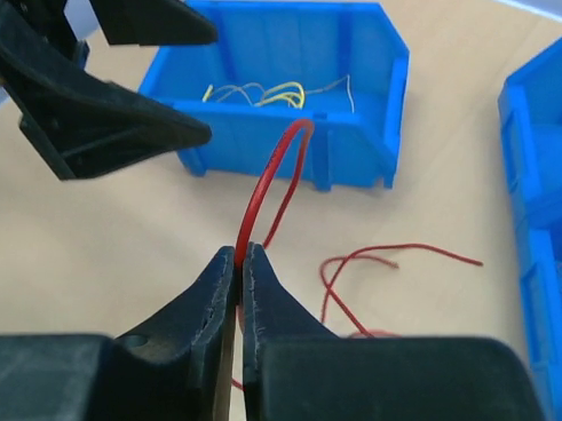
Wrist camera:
1. So which is further, the point at (36, 189) or the point at (96, 37)? Answer in JSON.
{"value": "point at (96, 37)"}
2. Distance, the point at (254, 273) to the point at (36, 189) (cm)? Answer in JSON.
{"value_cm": 47.5}
3. Checking: how far is the point at (307, 57) from my camera right now (cm)? Answer in JSON.
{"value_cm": 48.4}
4. Note to self: check how much farther the point at (559, 142) is from the camera than the point at (254, 273). Answer in cm. Answer in JSON.
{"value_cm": 33.9}
5. What's nearer the camera in this picture, the point at (118, 36) or the point at (349, 205)? Answer in JSON.
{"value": "point at (118, 36)"}
6. how far away is the point at (559, 142) from the point at (118, 36)
Answer in cm. Answer in JSON.
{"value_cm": 41.6}
